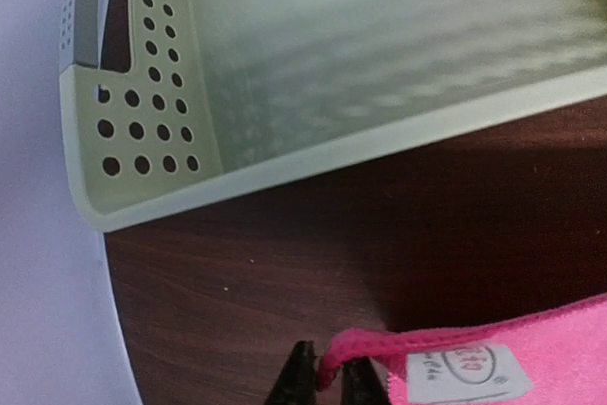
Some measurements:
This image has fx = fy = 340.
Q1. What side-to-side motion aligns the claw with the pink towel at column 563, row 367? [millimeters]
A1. Close to 112 millimetres to the right.

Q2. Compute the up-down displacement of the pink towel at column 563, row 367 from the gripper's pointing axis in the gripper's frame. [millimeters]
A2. 41 millimetres down relative to the gripper axis.

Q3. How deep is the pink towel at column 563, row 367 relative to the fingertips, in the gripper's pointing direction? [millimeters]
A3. It's 7 millimetres.

